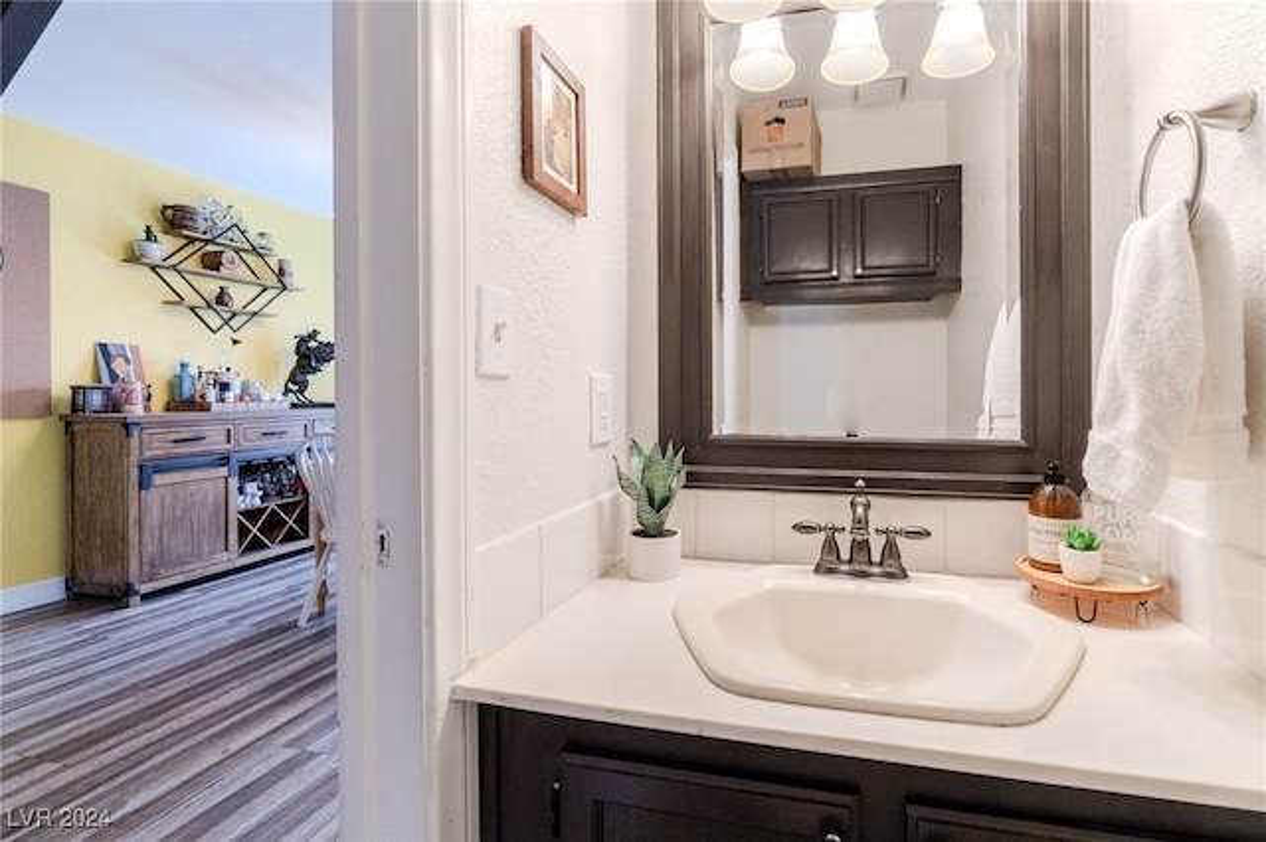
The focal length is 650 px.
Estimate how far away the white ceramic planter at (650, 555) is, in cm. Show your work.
Endpoints: (626, 555), (680, 555)
Real span ≈ 9.1 cm
Apparent span = 680 − 626 = 54 px
Distance from the camera = focal length × real span / apparent span = 650 × 9.1 / 54 = 109.5 cm
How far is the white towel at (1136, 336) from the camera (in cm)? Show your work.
Endpoints: (1181, 199), (1132, 509)
Real span ≈ 34.2 cm
Apparent span = √((1181 − 1132)² + (509 − 199)²) = 314 px
Distance from the camera = focal length × real span / apparent span = 650 × 34.2 / 314 = 70.8 cm
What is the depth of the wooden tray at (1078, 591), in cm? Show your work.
Endpoints: (1015, 564), (1163, 593)
Real span ≈ 20.6 cm
Apparent span = √((1163 − 1015)² + (593 − 564)²) = 151 px
Distance from the camera = focal length × real span / apparent span = 650 × 20.6 / 151 = 88.7 cm
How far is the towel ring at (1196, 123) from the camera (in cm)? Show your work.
Endpoints: (1254, 90), (1137, 217)
Real span ≈ 19.2 cm
Apparent span = √((1254 − 1137)² + (217 − 90)²) = 173 px
Distance from the camera = focal length × real span / apparent span = 650 × 19.2 / 173 = 72.1 cm
